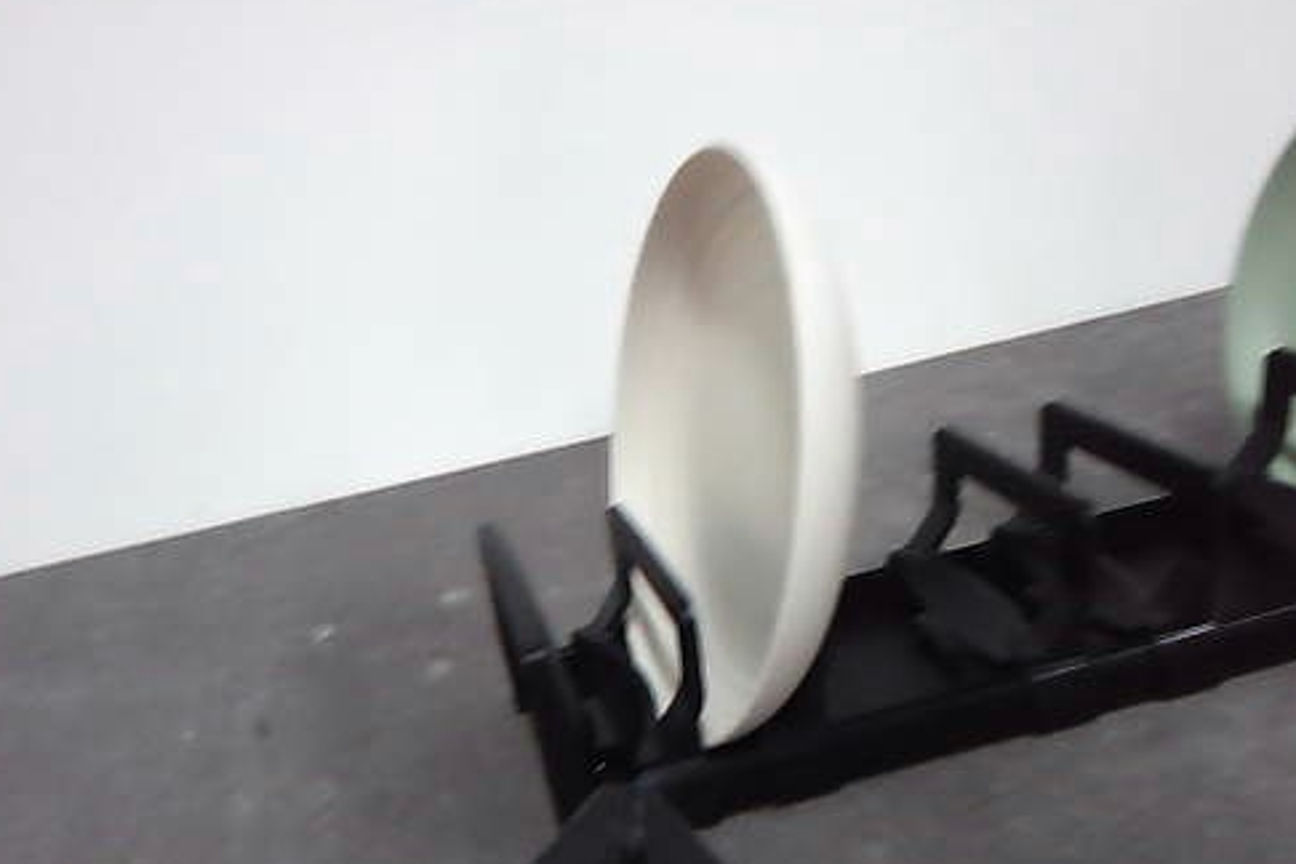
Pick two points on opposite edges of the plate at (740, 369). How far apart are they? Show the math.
Physical size ≈ 18.1 cm
Edge pixels: (734, 150), (734, 737)
Size in the image = 737 - 150 = 587 px
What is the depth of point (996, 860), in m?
0.360
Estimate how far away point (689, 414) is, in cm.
47.4
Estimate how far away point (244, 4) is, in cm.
63.9
